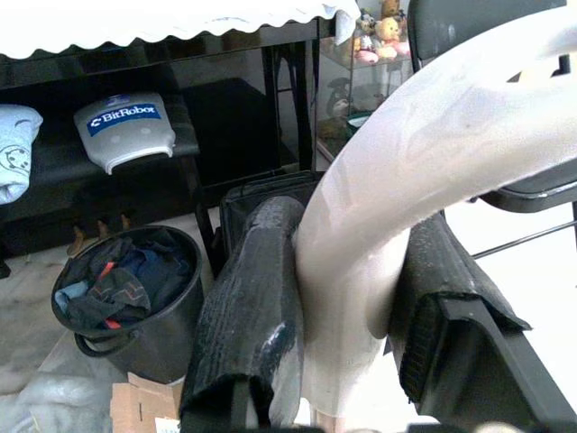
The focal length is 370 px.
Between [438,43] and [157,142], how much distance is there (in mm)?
614

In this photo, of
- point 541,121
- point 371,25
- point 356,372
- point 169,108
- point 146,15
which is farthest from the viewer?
point 371,25

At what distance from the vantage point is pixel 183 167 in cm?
76.8

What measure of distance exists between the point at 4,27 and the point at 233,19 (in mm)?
371

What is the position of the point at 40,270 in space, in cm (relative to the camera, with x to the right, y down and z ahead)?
(-75.2, 17.9, 108.5)

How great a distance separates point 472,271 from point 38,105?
0.946 metres

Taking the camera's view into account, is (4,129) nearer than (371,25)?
Yes

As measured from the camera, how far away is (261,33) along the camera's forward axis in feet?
2.356

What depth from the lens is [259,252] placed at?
6.5cm

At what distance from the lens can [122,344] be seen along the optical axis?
0.649 m

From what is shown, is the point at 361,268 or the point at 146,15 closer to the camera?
the point at 361,268

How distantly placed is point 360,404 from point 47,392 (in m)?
0.984

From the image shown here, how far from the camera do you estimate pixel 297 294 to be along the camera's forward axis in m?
0.066

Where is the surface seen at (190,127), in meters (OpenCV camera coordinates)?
(-0.218, -0.185, 0.801)

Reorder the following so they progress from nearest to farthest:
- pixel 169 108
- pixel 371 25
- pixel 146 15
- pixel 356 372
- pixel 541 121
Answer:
pixel 541 121, pixel 356 372, pixel 146 15, pixel 169 108, pixel 371 25

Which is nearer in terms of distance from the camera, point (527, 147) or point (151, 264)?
point (527, 147)

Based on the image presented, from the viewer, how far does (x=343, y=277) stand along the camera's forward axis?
6.2 centimetres

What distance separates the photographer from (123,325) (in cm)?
65.5

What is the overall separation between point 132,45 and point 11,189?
33.5 centimetres

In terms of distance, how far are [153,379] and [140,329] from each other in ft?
0.647

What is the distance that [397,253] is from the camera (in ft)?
0.204

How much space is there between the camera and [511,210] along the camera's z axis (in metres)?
0.684

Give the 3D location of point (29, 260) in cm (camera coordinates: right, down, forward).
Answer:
(-81.1, 15.4, 112.2)
